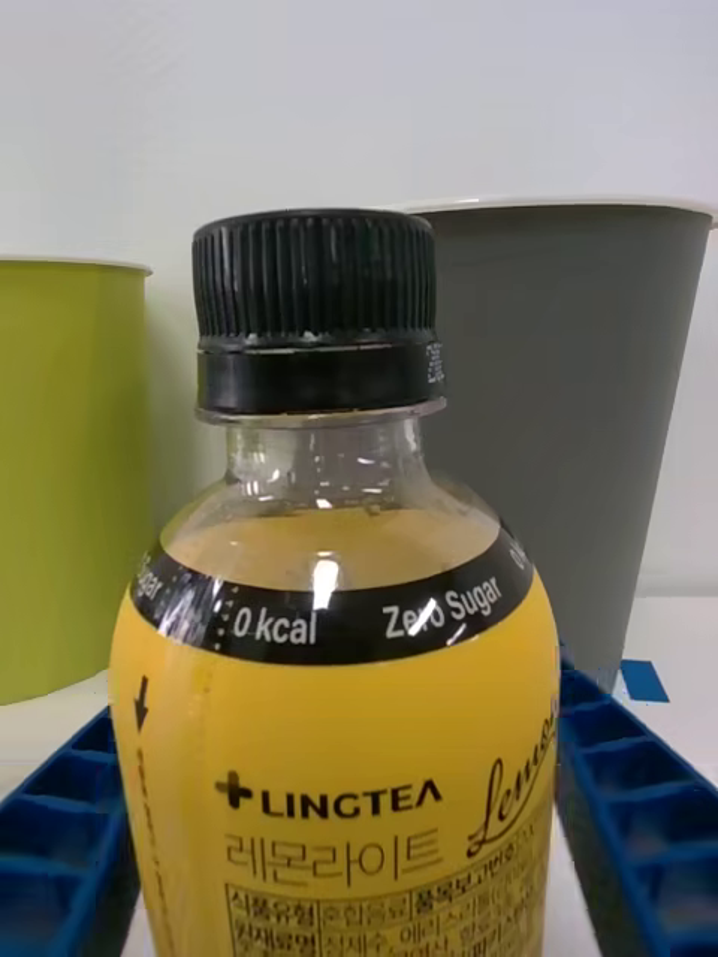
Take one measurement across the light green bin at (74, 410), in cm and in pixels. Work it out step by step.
True size ≈ 22.9 cm
Edge pixels: (75, 262), (75, 681)
Size in the image = 681 - 262 = 419 px
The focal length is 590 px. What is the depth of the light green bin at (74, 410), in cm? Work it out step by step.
Depth = focal length · true size / size in the image = 590 · 22.9 / 419 = 32.2 cm
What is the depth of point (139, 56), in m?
0.36
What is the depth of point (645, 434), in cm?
22.4
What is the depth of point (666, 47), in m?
0.32
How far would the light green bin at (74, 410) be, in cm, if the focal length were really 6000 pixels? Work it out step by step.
Depth = focal length · true size / size in the image = 6000 · 22.9 / 419 = 327.9 cm
